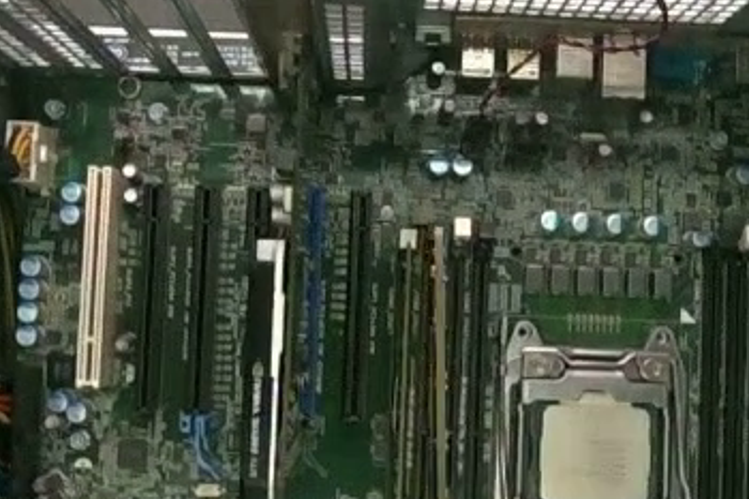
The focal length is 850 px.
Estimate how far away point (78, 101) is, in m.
0.341
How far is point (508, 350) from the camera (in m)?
0.340
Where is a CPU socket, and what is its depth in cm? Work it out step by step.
Location: (591, 476)
Endpoints: (495, 451), (683, 454)
Size in pixels = √((683 - 495)² + (454 - 451)²) = 188 px
Actual size ≈ 7.6 cm
Distance from the camera = focal length × actual size / size in pixels = 850 × 7.6 / 188 = 34.4 cm
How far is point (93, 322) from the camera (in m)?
0.323
